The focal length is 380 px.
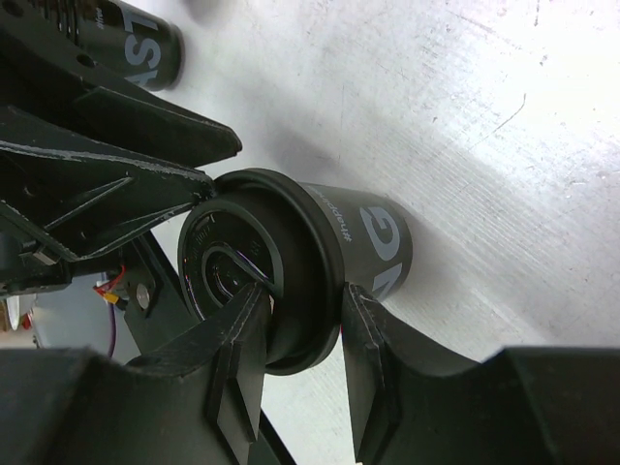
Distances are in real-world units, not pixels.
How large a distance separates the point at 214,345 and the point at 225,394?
0.011 meters

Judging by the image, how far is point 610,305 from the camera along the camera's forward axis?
6.23 inches

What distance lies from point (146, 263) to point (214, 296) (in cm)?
30.2

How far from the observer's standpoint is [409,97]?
0.209 m

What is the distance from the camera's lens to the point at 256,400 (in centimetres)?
11.8

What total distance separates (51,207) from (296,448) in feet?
0.820

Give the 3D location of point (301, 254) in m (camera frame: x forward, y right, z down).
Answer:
(0.136, -0.002, 0.008)

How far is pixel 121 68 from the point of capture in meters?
0.314

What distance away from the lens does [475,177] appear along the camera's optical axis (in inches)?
7.48

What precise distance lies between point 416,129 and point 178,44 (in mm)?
255

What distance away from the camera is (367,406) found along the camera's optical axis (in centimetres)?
9.2

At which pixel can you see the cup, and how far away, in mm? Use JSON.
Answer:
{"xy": [373, 243], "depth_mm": 172}

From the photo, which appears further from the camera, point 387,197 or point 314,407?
point 314,407

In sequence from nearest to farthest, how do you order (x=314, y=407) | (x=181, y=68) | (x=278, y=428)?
(x=314, y=407)
(x=278, y=428)
(x=181, y=68)

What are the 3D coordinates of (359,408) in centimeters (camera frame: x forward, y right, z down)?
(10.7, 1.5, 5.0)

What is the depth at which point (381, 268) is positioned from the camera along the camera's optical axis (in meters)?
0.178

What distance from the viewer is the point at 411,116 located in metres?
0.210

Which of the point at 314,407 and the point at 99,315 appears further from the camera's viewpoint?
the point at 99,315
